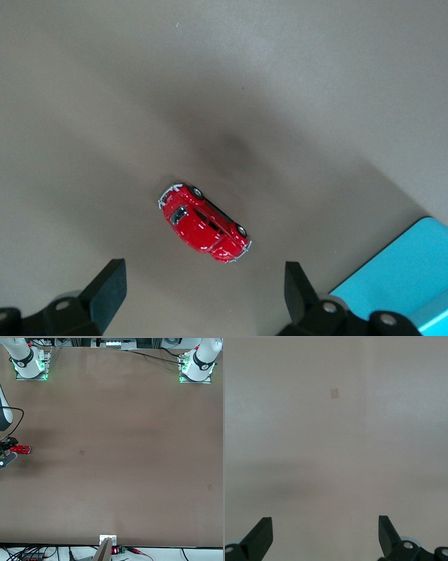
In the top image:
**Give me the range from the camera to the blue box at (399, 280).**
approximately 27.5 centimetres

**How far does the camera sit from point (281, 220)?**
approximately 31.4 centimetres

**What's the straight distance from the blue box at (399, 280) over to the red beetle toy at (205, 222)?**
approximately 20.8 centimetres

**From the camera, how far is the red beetle toy at (205, 222)?**
approximately 28.4 centimetres

**From point (357, 182), how far is point (111, 76)?**
approximately 27.9 centimetres

**Is it the case that point (176, 49) lies farther from the camera than point (219, 182)? Write 1 for yes and 0 for no.**
0

**Say the depth of point (111, 76).**
approximately 26.7 centimetres

